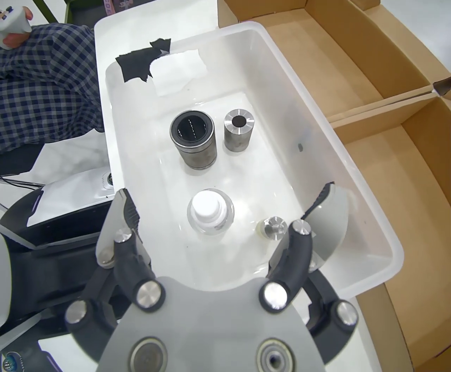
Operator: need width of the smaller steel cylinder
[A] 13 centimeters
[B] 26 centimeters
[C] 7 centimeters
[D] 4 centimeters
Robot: D
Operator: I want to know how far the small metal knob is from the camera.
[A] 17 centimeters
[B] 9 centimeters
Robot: A
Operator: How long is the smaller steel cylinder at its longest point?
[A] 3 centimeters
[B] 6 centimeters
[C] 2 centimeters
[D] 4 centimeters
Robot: B
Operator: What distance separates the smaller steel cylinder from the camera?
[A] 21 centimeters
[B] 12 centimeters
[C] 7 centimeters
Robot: A
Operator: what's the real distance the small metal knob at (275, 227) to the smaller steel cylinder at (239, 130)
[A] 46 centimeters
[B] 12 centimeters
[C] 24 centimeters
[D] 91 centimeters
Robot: B
